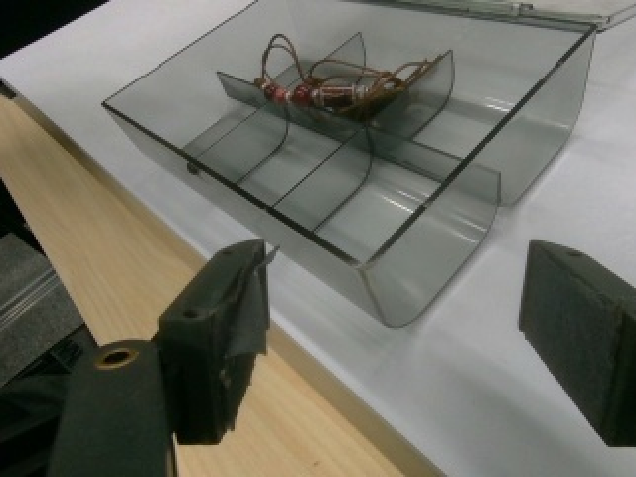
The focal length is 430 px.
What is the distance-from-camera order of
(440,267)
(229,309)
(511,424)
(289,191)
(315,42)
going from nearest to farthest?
(229,309) < (511,424) < (440,267) < (289,191) < (315,42)

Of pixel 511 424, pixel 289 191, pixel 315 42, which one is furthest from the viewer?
pixel 315 42

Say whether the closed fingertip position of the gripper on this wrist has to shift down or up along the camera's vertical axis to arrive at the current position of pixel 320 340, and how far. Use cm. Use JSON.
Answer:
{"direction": "down", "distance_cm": 2.9}

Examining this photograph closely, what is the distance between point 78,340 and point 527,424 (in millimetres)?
379

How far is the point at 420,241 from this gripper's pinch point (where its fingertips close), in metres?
0.013

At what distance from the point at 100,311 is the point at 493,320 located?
0.605 ft

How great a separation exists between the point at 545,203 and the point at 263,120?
0.136m

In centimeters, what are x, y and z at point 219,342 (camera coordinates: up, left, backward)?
(-1.7, 1.6, -7.2)

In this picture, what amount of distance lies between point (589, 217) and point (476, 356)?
6.7 centimetres

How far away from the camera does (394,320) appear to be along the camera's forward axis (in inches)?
5.19

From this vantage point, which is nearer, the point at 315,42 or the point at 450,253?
the point at 450,253

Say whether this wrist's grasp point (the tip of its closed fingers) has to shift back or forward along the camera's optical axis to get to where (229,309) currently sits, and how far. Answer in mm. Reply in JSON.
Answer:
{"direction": "back", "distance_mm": 34}

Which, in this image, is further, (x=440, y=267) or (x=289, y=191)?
(x=289, y=191)

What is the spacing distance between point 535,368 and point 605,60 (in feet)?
0.519

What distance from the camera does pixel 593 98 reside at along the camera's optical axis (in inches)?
7.08

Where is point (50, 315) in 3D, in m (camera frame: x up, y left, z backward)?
(-0.218, 0.755, -1.289)

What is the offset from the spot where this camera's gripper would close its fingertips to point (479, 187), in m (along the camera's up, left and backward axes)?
(0.022, -0.032, -0.019)

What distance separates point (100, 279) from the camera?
236 millimetres

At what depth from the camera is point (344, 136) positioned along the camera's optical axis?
19.7cm

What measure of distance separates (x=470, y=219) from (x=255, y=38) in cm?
18.1

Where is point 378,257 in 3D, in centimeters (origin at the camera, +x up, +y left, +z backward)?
(-0.5, -1.5, -10.7)

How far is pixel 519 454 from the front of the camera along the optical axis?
0.110 m

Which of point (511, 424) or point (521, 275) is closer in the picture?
point (511, 424)

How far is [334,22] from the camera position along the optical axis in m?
0.249

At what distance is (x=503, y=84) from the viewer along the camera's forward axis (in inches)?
7.30

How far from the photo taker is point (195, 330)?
0.226 ft

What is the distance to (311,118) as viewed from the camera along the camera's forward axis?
0.205m
